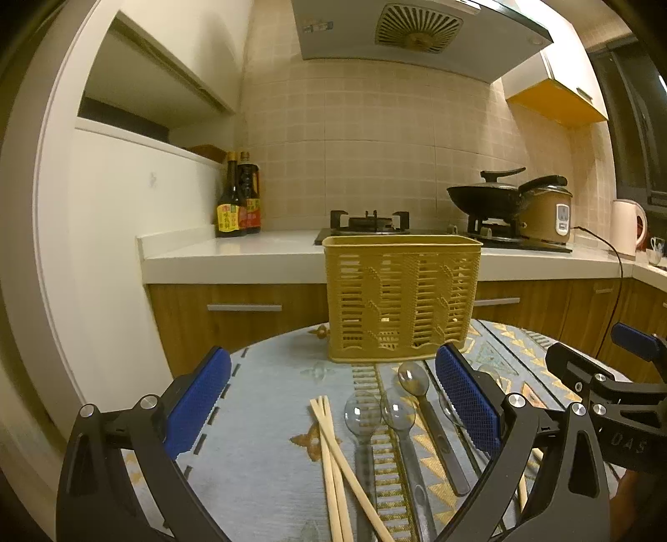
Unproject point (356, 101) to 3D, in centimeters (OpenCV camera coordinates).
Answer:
(9.2, -69.7, 84.9)

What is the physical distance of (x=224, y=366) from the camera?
9.8 centimetres

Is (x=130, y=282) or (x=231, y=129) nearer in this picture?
(x=130, y=282)

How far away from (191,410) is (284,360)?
249 millimetres

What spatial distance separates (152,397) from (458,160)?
1.154 m

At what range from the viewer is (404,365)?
288mm

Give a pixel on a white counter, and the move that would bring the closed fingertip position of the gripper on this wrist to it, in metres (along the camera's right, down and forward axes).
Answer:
(234, 254), offset (-0.164, -0.071, 0.273)

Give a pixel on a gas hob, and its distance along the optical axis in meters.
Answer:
(367,223), 0.677 meters

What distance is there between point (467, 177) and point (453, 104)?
345 millimetres

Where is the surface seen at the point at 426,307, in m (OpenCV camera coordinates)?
(0.106, 0.034, 0.278)

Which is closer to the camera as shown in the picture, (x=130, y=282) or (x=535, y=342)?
(x=535, y=342)

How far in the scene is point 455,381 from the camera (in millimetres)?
87

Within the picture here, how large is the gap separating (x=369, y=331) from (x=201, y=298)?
1.042 feet

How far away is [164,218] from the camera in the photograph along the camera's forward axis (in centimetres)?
48.2

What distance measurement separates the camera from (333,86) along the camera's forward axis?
0.830 meters

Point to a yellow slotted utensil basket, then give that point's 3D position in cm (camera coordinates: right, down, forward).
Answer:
[402,298], at (7.7, 2.4, 27.5)

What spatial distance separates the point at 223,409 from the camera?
0.219m

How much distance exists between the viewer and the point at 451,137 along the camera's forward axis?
881mm

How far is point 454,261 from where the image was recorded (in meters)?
0.262

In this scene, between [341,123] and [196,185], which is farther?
[341,123]
